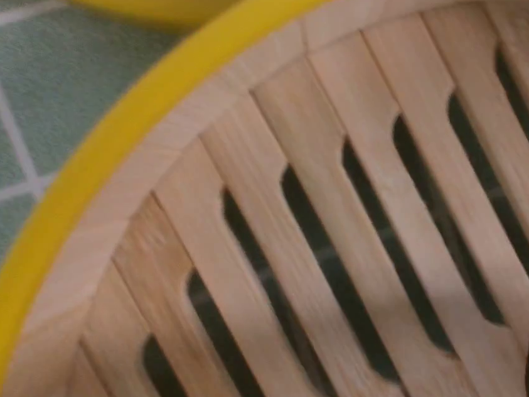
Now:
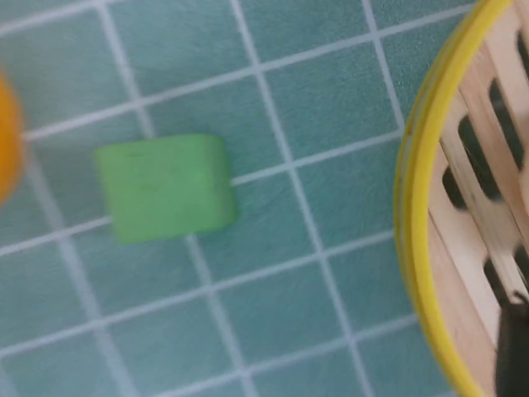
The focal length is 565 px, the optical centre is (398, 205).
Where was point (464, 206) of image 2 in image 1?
out of view
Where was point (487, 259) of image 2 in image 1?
out of view
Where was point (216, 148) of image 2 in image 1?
out of view
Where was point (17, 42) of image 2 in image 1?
out of view
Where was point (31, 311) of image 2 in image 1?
out of view
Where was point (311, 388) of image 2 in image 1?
out of view
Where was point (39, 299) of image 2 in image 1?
out of view
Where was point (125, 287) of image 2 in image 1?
out of view
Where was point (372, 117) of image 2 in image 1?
hidden
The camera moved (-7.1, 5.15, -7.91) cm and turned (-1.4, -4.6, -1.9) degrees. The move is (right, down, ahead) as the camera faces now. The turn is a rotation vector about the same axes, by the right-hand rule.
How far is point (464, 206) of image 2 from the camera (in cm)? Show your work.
In image 1: out of view, so can't triangulate
Estimated depth ≈ 21.3 cm
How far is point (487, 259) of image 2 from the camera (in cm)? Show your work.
In image 1: out of view, so can't triangulate
Estimated depth ≈ 21.8 cm
